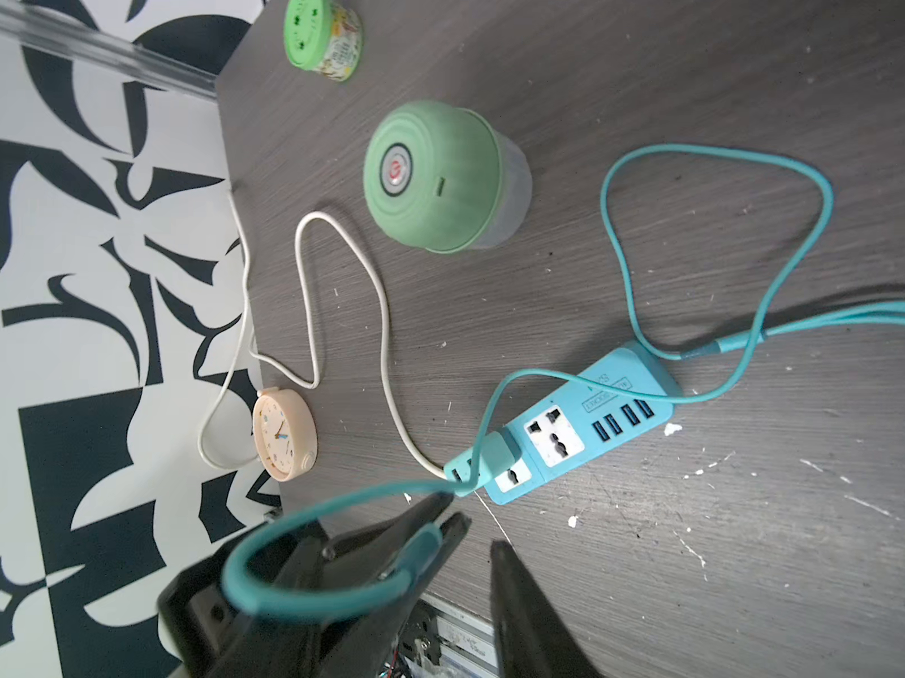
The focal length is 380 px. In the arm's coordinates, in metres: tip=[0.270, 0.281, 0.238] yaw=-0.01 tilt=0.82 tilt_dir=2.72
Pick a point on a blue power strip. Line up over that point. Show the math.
Blue power strip: at (583, 420)
Where the gripper would land: (645, 393)
Gap right in the picture ~ -0.036 m
Gap up in the picture ~ -0.025 m
Picture right, in the arm's axes = (cos(yaw), sin(yaw)) = (cos(-0.01), sin(-0.01)) = (1.000, -0.010)
Picture up, in the arm's axes = (-sin(yaw), cos(yaw)) = (0.010, 1.000)
Move = gap right * picture right + gap up * picture up = -0.036 * (1.000, -0.010) + (-0.025) * (0.010, 1.000) = (-0.036, -0.025) m
New position = tip + move = (0.270, 0.281) + (-0.036, -0.025) = (0.234, 0.256) m
Distance to move = sqrt((-0.036)**2 + (-0.025)**2) = 0.044 m
Already lined up (within 0.02 m)? 0.044 >= 0.02, so no
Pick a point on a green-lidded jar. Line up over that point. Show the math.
Green-lidded jar: at (323, 26)
Where the gripper would land: (645, 393)
Gap right in the picture ~ -0.286 m
Gap up in the picture ~ 0.278 m
Picture right, in the arm's axes = (cos(yaw), sin(yaw)) = (cos(-0.01), sin(-0.01)) = (1.000, -0.010)
Picture up, in the arm's axes = (-sin(yaw), cos(yaw)) = (0.010, 1.000)
Move = gap right * picture right + gap up * picture up = -0.286 * (1.000, -0.010) + 0.278 * (0.010, 1.000) = (-0.283, 0.281) m
New position = tip + move = (0.270, 0.281) + (-0.283, 0.281) = (-0.013, 0.562) m
Distance to move = sqrt((-0.283)**2 + 0.281**2) = 0.399 m
Already lined up (within 0.02 m)? 0.399 >= 0.02, so no
